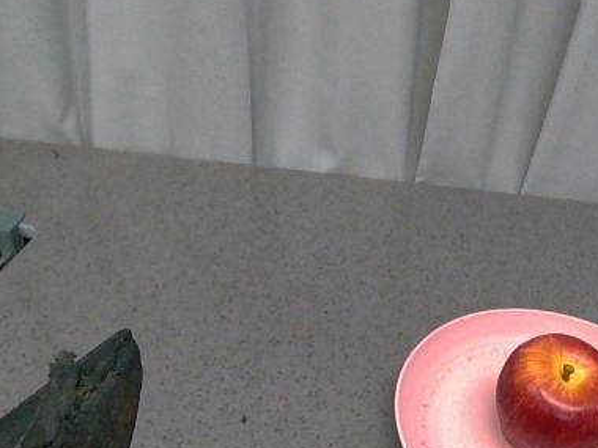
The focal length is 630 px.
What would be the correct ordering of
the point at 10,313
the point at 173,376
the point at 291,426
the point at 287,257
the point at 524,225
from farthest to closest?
the point at 524,225
the point at 287,257
the point at 10,313
the point at 173,376
the point at 291,426

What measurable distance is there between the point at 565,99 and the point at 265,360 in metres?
0.423

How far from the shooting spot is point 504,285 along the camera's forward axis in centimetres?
58.6

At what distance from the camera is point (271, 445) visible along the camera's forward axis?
0.428 metres

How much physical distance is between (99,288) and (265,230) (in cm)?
17.4

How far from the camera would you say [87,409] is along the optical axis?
0.266 feet

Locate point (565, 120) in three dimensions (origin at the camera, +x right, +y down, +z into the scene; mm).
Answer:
(292, -114, 671)

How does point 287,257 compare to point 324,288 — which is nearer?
point 324,288

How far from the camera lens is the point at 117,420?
9.0 cm

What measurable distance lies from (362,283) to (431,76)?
0.861ft

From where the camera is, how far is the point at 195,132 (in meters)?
0.784

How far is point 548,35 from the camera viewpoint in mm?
646

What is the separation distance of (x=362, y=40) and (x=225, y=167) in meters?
0.226

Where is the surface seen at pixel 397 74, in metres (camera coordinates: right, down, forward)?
(0.109, -0.164, 0.689)

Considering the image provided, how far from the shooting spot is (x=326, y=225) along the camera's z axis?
2.197 feet

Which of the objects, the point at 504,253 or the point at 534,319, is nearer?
the point at 534,319

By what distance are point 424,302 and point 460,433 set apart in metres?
0.154

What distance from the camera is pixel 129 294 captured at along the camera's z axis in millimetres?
568

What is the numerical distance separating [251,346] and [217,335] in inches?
1.21

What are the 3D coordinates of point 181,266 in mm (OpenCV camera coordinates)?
(-111, 41, 606)

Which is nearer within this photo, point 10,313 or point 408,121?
point 10,313

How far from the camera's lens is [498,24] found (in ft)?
2.089

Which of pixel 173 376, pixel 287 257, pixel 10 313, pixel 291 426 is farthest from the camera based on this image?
pixel 287 257
